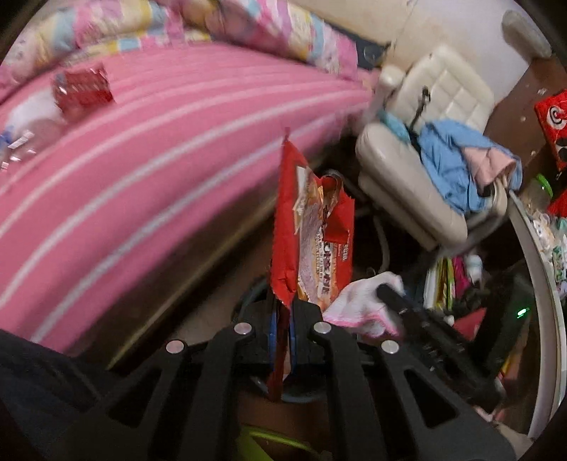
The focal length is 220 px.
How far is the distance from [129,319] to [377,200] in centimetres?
68.2

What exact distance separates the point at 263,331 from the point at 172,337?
60.5cm

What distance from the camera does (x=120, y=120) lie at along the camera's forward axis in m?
0.207

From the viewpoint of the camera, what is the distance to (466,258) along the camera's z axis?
2.161 feet

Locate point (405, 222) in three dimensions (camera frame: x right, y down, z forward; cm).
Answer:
(39.5, -2.9, 61.6)

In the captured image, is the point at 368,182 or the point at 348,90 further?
the point at 348,90

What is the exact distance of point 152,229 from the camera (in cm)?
21.8

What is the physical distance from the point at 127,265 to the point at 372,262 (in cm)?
96.7

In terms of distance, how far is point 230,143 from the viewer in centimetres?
30.2

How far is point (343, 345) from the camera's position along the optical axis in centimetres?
6.4

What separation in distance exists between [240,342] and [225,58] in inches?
26.20

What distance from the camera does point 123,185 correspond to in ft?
0.627

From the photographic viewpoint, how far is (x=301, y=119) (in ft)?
1.441

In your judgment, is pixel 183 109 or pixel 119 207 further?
pixel 183 109

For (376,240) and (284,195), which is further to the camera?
(376,240)

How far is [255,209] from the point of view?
486 mm

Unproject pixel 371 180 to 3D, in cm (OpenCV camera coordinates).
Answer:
(26.8, -15.3, 60.2)

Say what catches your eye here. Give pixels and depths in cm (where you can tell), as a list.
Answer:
- cream chair (394, 155): 56.0 cm
- pink striped sheet (159, 159): 22.4 cm
- red snack wrapper (312, 227)
- red packet (83, 88)
